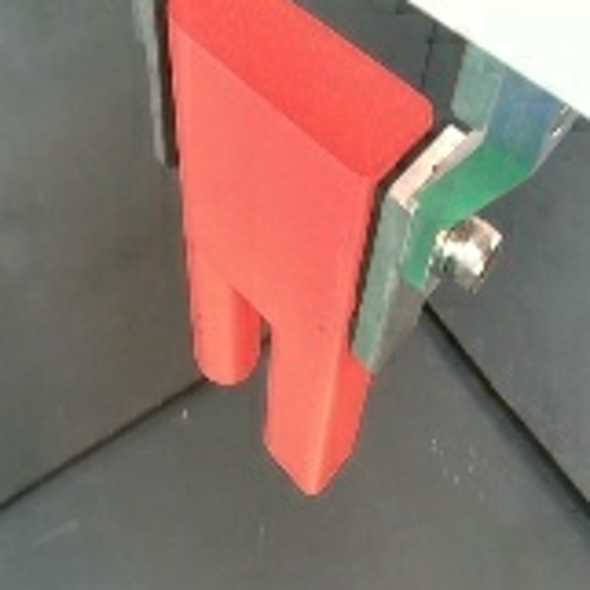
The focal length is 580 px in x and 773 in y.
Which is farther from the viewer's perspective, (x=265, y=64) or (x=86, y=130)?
(x=86, y=130)

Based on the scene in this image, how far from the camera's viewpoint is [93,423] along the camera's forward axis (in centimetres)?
34.8

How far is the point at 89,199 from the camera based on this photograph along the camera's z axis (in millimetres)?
341

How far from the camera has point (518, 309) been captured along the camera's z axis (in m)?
0.397

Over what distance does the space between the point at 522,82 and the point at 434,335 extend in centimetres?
34.3

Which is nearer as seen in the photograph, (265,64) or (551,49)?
(551,49)

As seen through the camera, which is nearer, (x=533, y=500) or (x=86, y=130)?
(x=86, y=130)

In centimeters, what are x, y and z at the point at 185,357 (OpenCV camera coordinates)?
(-7.3, 3.1, 37.6)

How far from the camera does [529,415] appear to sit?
1.261 ft

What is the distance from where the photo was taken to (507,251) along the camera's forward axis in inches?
16.03

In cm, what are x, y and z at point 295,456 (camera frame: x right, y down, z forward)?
(0.0, 3.8, 17.9)

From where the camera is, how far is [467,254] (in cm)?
11.0

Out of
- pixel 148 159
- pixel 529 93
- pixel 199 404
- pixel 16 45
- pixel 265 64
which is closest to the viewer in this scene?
pixel 529 93

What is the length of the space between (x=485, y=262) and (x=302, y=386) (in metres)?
0.061

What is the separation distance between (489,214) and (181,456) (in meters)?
0.246

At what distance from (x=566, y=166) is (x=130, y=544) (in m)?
0.332

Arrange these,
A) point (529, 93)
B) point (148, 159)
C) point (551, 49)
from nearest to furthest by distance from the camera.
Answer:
point (551, 49) < point (529, 93) < point (148, 159)

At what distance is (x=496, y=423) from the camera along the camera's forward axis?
39.5 cm

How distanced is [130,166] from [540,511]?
0.301 metres

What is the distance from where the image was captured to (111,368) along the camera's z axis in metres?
0.352

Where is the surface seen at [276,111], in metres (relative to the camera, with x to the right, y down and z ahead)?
(-0.004, -0.027, 0.117)

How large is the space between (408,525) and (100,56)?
11.13 inches

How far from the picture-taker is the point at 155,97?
153 millimetres
